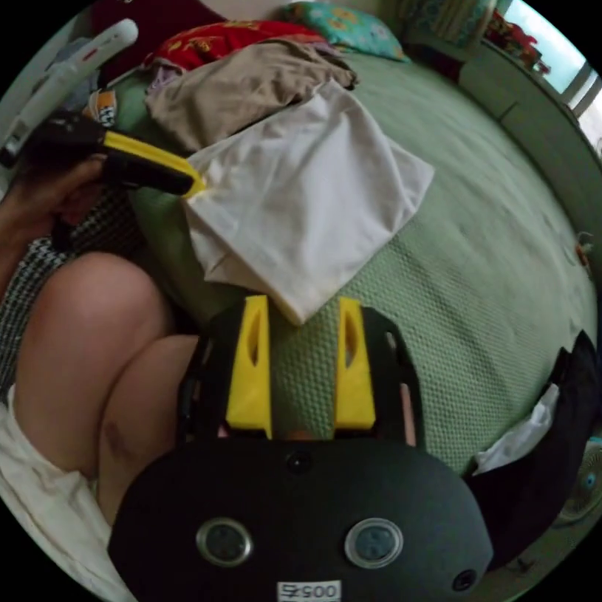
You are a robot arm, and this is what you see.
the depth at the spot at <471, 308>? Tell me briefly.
I'd say 201 millimetres.
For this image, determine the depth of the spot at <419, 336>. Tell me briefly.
194 millimetres from the camera.
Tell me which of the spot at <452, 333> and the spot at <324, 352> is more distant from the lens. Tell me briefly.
I'd go with the spot at <452, 333>.
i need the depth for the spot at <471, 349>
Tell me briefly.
187 millimetres, roughly.
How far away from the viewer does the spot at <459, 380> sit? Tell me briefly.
It's 174 millimetres away.
